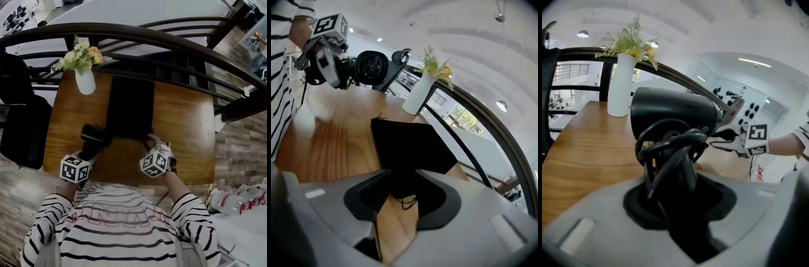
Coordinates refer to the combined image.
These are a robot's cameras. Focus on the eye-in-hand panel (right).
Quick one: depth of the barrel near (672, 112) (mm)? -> 99 millimetres
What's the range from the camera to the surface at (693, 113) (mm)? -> 105 millimetres
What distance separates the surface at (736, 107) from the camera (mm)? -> 1178 millimetres
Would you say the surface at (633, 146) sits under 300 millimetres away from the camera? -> yes
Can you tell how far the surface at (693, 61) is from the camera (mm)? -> 2470 millimetres
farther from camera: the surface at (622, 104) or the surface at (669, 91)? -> the surface at (622, 104)
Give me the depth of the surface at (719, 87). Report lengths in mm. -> 3384 millimetres
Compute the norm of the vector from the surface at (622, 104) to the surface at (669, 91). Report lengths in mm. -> 293 millimetres
